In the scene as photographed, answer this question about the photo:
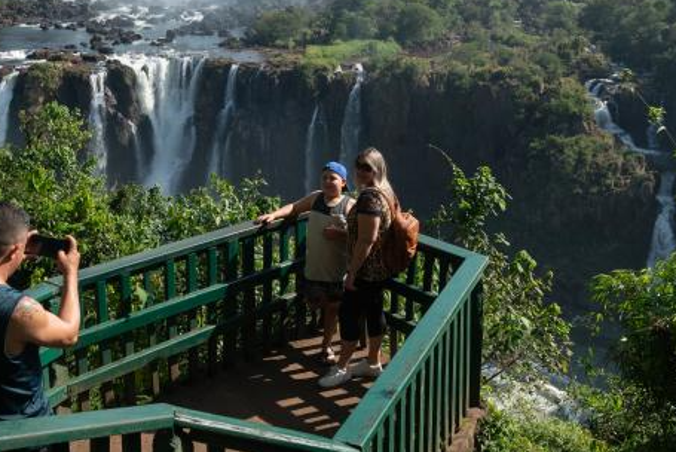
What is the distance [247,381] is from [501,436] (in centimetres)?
136

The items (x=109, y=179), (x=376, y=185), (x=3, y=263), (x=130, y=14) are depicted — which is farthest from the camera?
(x=130, y=14)

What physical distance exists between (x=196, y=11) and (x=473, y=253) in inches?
2349

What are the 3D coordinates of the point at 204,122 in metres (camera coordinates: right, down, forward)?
(-5.36, -4.16, 40.14)

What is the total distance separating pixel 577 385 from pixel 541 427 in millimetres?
670

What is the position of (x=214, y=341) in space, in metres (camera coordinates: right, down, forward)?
(-0.65, 0.60, 5.33)

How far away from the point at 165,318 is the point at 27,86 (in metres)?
32.8

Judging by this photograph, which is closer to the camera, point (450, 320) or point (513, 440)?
point (450, 320)

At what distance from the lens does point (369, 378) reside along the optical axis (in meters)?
5.27

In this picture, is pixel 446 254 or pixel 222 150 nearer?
pixel 446 254

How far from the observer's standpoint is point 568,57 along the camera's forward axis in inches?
1926

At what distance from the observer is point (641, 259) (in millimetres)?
39403

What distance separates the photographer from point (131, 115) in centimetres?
3826

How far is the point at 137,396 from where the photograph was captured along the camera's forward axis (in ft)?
16.6

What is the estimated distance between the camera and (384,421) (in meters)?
3.45

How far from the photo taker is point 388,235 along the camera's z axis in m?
5.00

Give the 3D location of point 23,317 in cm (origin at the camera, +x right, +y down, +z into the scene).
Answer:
(-88, 25, 285)

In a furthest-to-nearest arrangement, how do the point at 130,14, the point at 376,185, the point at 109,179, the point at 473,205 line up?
the point at 130,14 > the point at 109,179 > the point at 473,205 > the point at 376,185

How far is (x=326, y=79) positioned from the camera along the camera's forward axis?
41432 mm

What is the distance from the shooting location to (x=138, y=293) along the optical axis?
5.00m

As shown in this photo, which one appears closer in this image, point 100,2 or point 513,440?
point 513,440

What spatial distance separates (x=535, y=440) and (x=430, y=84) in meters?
37.1

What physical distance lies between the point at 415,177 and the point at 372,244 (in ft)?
129
